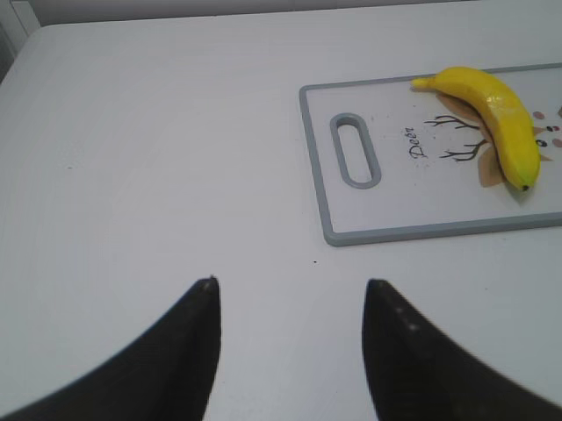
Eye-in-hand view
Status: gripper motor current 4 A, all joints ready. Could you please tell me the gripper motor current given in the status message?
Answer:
4 A
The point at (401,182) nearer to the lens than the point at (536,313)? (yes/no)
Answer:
No.
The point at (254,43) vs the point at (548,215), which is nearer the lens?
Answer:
The point at (548,215).
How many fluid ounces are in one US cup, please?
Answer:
8 fluid ounces
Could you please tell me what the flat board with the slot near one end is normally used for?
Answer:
Cutting or chopping food
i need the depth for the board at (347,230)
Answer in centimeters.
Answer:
39.4 centimetres.
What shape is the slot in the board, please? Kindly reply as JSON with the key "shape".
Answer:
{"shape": "rounded rectangle"}
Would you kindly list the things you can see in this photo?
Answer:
A yellow banana lies on a grey-edged cutting board with a printed design, on a white table, with two dark gripper fingers in front.
